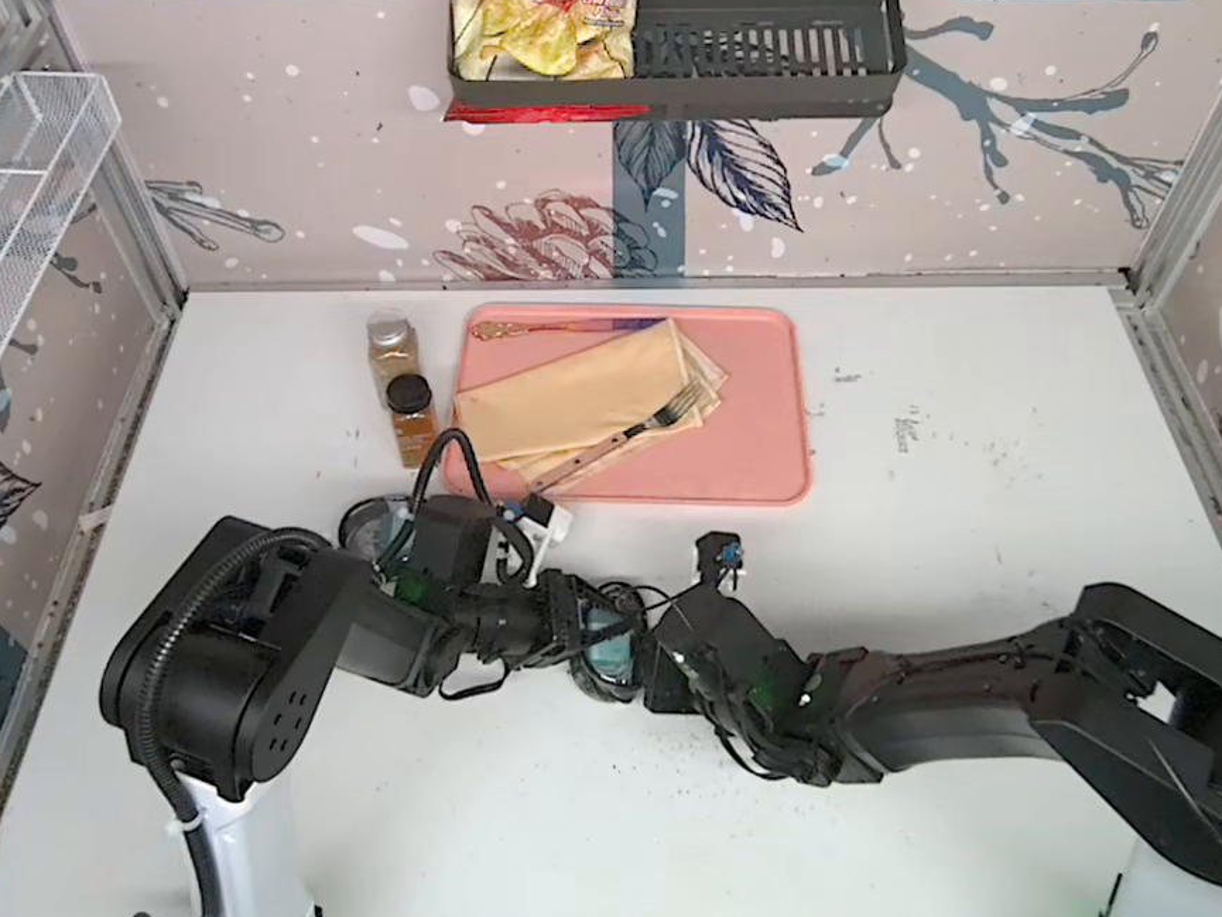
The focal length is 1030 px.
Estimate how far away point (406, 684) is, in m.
0.720
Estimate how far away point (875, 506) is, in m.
1.039
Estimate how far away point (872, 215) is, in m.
1.214
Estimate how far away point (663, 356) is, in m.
1.135
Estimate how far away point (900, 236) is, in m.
1.224
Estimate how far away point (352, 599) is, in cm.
55.9
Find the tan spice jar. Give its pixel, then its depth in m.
(392, 344), 1.048 m
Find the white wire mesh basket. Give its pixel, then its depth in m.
(16, 154), 0.910 m
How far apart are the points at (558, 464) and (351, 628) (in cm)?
50.3
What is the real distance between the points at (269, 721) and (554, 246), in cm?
81.5
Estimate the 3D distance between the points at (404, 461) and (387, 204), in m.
0.320
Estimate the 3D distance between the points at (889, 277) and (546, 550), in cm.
60.6
